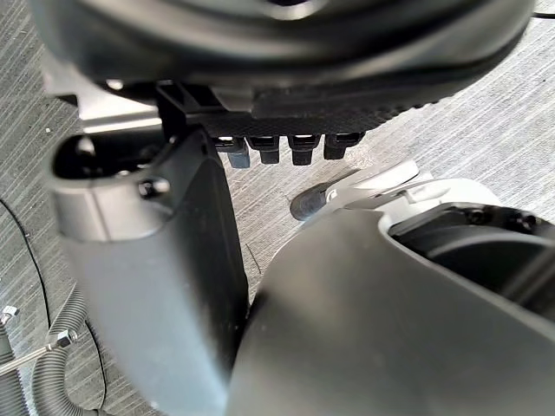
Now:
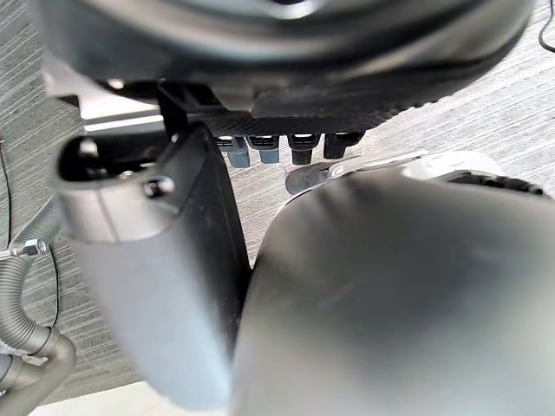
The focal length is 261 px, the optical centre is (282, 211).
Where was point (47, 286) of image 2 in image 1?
[91, 362]
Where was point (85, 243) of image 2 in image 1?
on the gripper
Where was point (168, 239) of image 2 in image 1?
moved
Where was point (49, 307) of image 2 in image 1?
[97, 381]
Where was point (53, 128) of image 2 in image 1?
hidden
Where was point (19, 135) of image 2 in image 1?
[41, 226]
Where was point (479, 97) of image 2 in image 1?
hidden
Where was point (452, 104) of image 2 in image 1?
hidden
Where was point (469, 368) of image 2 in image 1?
out of view
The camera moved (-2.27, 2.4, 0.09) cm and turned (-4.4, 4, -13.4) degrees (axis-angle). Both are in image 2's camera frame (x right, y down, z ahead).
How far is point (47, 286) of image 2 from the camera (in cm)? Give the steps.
In image 1: (91, 362)
Lens distortion: small
Corrected for the turn = (91, 362) rotated by (4.4, -4, 13.4) degrees = (40, 294)
Shift in y = 294 - 286 = 8 px, too small to triangulate
Depth by eye ~ 79.7 cm
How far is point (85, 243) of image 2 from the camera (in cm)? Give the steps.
In image 1: it moves with the camera, so can't triangulate
Depth by eye ~ 4.5 cm
